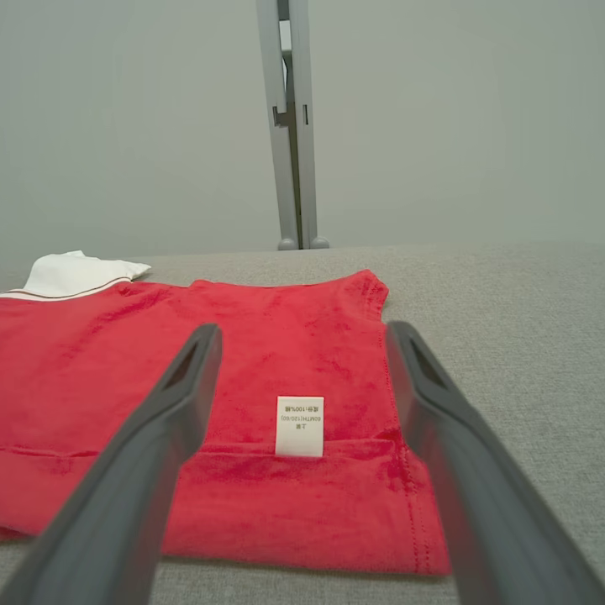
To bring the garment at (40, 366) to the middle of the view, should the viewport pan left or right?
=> left
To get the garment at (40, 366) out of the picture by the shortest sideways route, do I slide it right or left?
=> left
